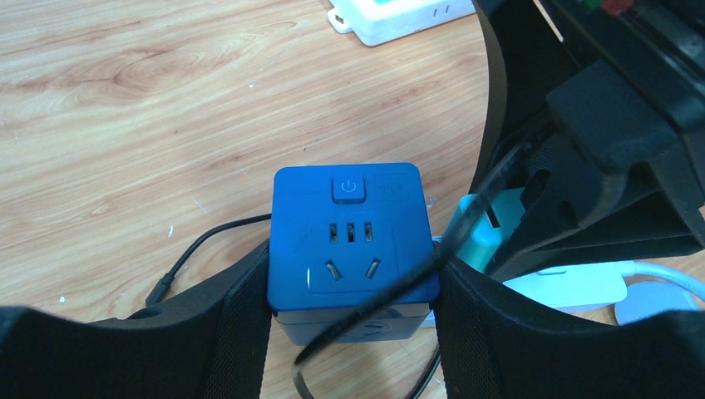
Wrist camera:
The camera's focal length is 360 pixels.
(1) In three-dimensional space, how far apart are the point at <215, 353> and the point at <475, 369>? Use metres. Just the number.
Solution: 0.065
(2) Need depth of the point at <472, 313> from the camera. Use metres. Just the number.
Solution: 0.096
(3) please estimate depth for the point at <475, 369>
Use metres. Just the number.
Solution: 0.093
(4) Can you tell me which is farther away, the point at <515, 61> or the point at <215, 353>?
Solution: point at <515, 61>
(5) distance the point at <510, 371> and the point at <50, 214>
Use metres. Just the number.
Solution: 0.265
